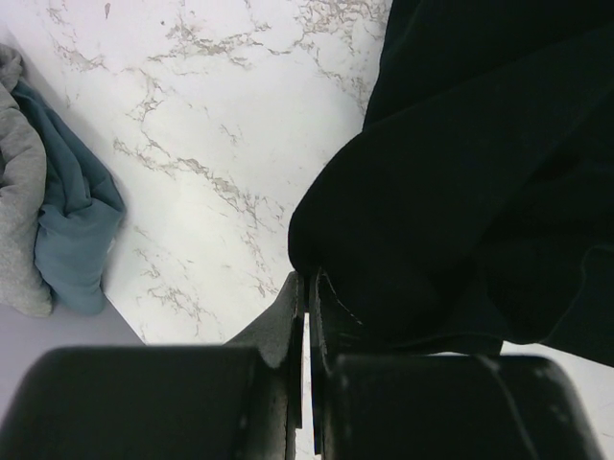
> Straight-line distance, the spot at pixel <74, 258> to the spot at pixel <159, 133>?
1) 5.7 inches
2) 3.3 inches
1) 5.7 inches
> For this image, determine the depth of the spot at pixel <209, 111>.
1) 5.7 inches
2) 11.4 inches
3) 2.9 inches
2) 11.4 inches
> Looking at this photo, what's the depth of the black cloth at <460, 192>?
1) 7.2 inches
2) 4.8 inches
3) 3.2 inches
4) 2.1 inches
1) 7.2 inches
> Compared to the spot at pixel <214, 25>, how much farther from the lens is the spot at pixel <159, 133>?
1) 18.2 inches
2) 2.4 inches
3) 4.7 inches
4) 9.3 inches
2) 2.4 inches
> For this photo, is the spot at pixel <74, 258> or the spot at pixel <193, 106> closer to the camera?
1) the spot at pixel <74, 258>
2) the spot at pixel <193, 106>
2) the spot at pixel <193, 106>
